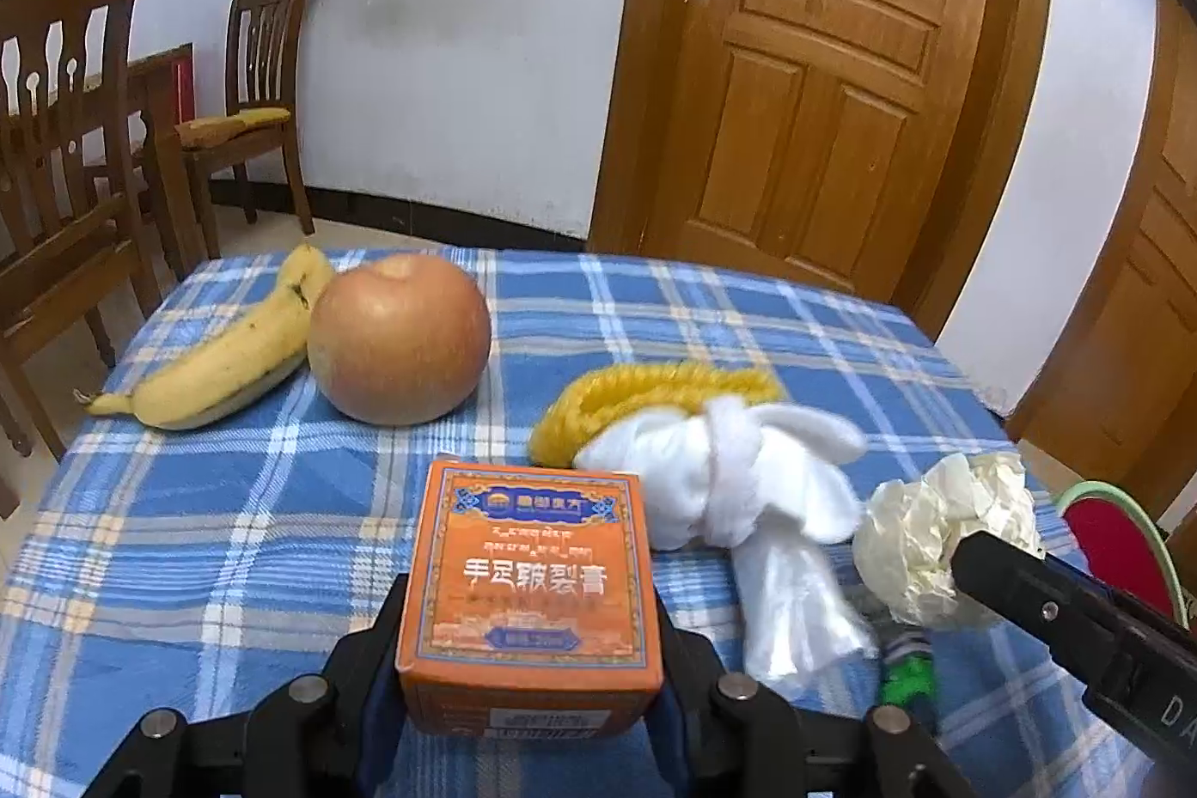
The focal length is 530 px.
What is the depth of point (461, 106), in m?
1.21
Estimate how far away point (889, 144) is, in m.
0.96
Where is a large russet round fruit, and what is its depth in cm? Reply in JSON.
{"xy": [400, 327], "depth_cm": 17.0}
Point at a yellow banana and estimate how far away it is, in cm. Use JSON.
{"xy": [223, 374], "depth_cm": 18.5}
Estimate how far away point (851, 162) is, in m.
1.05
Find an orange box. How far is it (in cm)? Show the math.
Position in the image: (528, 614)
Edges: (406, 593), (655, 613)
Size in pixels = sqrt((655 - 406)^2 + (613 - 593)^2) = 250 px
Actual size ≈ 4.2 cm
Distance from the camera = focal length * actual size / size in pixels = 530 * 4.2 / 250 = 8.9 cm
